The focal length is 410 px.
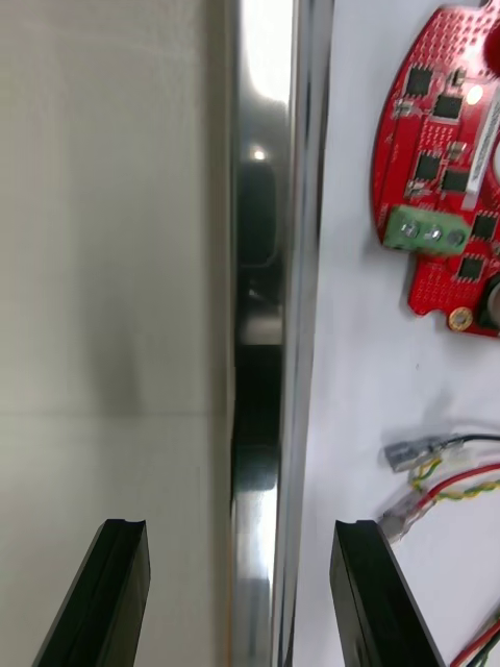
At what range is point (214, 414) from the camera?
12.8 cm

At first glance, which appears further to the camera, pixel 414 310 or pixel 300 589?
pixel 300 589

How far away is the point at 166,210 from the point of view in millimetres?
108

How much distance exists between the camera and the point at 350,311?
0.12 metres

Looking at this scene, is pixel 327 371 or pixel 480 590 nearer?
pixel 327 371

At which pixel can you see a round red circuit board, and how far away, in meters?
[448, 155], 0.102 meters

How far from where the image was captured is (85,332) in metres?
0.12

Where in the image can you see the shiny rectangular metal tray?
(266, 208)

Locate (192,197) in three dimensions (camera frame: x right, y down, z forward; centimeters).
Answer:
(-1.3, -3.5, 10.7)

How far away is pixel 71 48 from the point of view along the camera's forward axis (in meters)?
0.10

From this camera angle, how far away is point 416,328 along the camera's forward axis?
0.12 meters

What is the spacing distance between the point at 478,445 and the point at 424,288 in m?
0.06

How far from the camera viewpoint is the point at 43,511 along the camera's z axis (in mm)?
137

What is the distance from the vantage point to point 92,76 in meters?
0.10

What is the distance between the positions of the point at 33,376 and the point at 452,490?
5.58 inches

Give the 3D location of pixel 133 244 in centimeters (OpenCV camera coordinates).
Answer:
(-2.9, -2.4, 11.0)

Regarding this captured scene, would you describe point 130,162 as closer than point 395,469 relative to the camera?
Yes

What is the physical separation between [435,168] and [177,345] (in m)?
0.08

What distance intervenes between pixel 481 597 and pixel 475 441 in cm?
7.3
